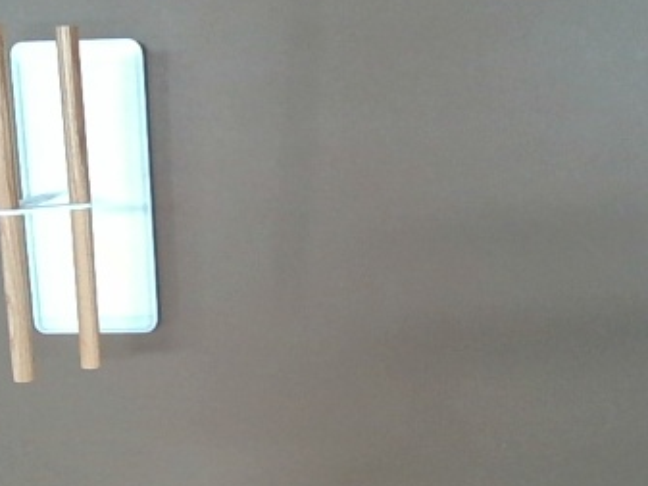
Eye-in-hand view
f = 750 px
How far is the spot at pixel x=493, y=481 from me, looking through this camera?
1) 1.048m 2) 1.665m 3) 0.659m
3
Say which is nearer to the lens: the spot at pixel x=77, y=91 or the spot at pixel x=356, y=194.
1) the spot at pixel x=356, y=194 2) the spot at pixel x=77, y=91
2
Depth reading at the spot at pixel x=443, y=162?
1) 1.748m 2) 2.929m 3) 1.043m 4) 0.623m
4
